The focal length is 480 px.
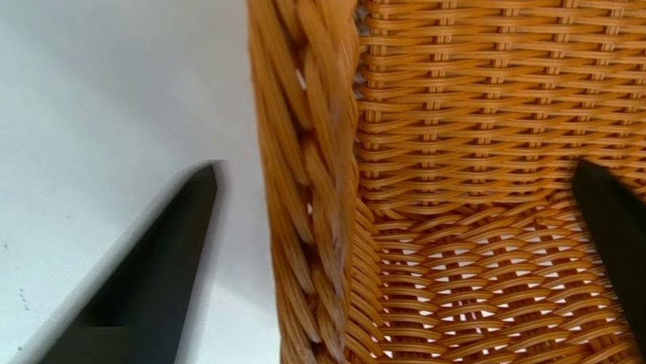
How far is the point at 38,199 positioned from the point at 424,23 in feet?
0.47

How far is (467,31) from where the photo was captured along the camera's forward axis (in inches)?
6.48

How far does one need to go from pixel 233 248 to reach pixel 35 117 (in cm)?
7.9

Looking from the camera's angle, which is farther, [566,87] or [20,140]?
[566,87]

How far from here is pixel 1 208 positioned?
0.544 ft

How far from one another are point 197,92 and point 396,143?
0.241ft

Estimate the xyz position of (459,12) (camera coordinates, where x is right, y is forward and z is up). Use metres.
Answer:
(0.047, 0.161, 0.058)

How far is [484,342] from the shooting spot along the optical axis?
159 mm

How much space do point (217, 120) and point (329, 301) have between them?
91 mm

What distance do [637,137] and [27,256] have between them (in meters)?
0.25

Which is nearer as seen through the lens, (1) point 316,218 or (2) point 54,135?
(1) point 316,218

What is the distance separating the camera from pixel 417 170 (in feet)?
0.61

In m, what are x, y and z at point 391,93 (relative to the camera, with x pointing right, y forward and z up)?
(0.025, 0.172, 0.032)

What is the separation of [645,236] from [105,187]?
0.16 m

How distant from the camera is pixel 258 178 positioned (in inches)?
7.14

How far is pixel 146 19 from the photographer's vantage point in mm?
150

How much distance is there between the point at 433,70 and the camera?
0.553ft

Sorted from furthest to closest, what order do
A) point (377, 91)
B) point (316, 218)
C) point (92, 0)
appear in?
point (377, 91) → point (92, 0) → point (316, 218)

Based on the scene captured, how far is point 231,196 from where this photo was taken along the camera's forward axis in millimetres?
182

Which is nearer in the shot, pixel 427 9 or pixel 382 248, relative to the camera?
pixel 427 9

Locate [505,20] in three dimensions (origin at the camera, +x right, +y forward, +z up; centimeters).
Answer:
(6.4, 16.4, 5.7)

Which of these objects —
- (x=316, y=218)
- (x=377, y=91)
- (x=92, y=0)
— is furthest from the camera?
(x=377, y=91)

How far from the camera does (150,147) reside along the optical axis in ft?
0.55
